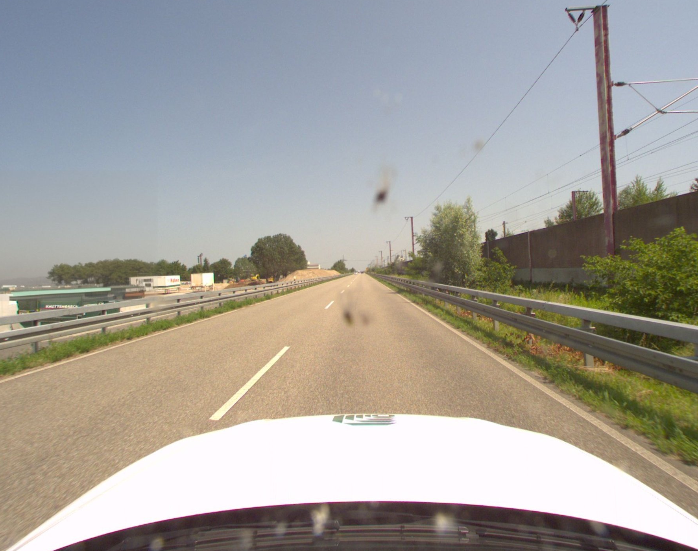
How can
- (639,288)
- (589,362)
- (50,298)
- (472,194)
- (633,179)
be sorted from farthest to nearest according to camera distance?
(633,179)
(50,298)
(472,194)
(639,288)
(589,362)

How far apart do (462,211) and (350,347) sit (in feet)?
57.3

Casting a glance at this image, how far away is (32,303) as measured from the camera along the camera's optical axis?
2943 centimetres

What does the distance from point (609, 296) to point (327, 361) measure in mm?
6230

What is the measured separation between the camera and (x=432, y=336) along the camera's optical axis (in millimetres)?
8668

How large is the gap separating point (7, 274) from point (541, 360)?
124 ft

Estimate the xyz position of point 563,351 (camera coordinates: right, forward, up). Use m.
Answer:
(4.29, 7.51, -1.49)

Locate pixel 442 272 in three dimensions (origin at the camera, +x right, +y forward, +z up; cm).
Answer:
(595, 2395, 18)

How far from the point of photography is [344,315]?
13093 mm

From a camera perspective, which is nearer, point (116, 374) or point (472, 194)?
point (116, 374)

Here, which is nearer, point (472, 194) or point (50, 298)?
point (472, 194)

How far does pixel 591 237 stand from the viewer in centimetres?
1661

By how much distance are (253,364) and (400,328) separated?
15.3 ft

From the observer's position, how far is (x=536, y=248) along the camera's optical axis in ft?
71.7

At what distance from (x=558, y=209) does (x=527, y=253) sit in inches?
2334

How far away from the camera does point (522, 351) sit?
6.82m

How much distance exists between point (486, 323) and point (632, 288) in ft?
13.5

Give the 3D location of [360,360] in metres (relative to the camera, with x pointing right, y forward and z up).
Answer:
(0.21, 6.56, -1.44)

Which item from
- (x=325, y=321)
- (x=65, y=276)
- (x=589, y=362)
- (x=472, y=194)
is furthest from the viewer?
(x=65, y=276)

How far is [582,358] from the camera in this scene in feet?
19.6

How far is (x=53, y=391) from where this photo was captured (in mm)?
5283

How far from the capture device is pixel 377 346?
25.2 ft

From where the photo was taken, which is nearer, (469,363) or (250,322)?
(469,363)
